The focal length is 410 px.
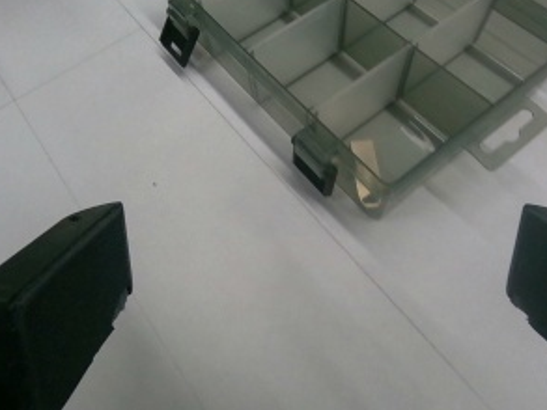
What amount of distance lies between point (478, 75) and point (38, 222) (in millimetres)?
256

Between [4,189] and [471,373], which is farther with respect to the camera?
[4,189]

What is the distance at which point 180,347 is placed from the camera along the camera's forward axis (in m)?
0.183

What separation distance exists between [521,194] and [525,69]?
81 mm

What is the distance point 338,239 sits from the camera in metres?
0.197

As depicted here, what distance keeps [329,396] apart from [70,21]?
0.929 feet

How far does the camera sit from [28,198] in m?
0.221

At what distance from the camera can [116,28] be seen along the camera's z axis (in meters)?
0.270

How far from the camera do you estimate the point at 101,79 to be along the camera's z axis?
25.2 cm

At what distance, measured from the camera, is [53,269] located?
6.7 cm

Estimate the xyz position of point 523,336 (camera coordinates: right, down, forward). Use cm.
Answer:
(10.8, 5.7, 17.2)

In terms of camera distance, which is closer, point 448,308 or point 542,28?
point 448,308

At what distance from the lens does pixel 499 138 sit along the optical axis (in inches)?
7.34

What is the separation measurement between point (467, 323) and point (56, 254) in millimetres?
168

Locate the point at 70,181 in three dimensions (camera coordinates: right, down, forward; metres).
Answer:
(-0.111, -0.013, 0.224)

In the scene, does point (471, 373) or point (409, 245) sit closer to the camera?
point (471, 373)

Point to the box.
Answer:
[370, 68]

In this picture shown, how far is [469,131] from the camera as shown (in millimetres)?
169
